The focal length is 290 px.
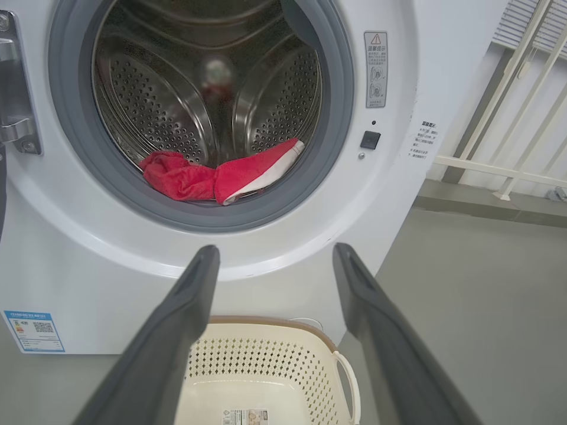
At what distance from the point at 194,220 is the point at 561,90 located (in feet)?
5.892

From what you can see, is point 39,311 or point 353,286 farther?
point 39,311

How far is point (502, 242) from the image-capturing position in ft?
4.005

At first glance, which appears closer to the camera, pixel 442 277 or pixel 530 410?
pixel 530 410

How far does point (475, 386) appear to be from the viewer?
62.2cm

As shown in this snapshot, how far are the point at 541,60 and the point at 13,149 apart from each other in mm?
1846

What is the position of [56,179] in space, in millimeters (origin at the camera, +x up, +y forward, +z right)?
(39, 332, -272)

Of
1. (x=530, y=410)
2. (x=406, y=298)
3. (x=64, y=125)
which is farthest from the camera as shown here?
(x=406, y=298)

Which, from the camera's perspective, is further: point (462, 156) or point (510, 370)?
point (462, 156)

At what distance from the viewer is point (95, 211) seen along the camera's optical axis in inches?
14.31

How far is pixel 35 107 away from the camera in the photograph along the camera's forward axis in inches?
11.33

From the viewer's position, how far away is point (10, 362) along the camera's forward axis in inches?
18.22

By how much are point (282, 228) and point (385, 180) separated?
15.9 centimetres

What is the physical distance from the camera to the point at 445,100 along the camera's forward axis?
347 millimetres

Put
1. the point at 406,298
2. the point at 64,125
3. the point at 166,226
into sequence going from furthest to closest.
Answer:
the point at 406,298, the point at 166,226, the point at 64,125

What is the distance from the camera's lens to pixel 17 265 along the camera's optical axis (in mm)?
365

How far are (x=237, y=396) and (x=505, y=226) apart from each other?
1.447 metres

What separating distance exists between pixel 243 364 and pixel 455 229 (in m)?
1.081

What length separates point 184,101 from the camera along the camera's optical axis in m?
0.587

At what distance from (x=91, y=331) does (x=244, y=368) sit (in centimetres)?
26.7

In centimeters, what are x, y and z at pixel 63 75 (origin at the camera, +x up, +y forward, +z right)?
(13.9, 27.6, -22.3)

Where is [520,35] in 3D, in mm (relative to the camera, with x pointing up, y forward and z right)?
(771, 1215, 1031)

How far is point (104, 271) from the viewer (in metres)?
0.396
